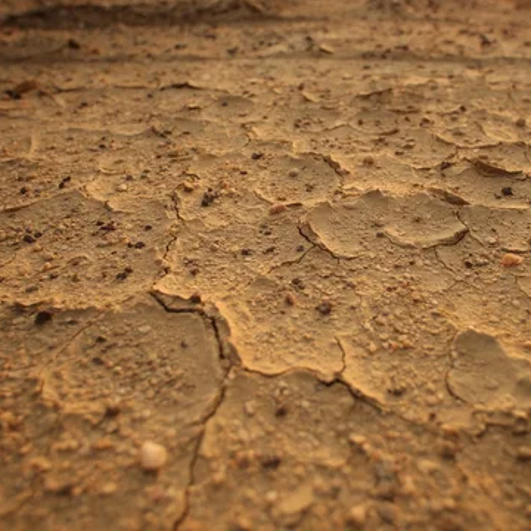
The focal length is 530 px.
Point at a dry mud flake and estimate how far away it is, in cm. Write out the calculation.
Pixel: (384, 223)
Edge pixels: (306, 226), (459, 220)
Size in pixels = √((459 - 306)² + (226 - 220)²) = 153 px
Real size ≈ 16.0 cm
Distance = focal length × real size / size in pixels = 530 × 16.0 / 153 = 55.4 cm
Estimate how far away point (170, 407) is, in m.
0.397
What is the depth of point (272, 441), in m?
0.379
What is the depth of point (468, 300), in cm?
47.5
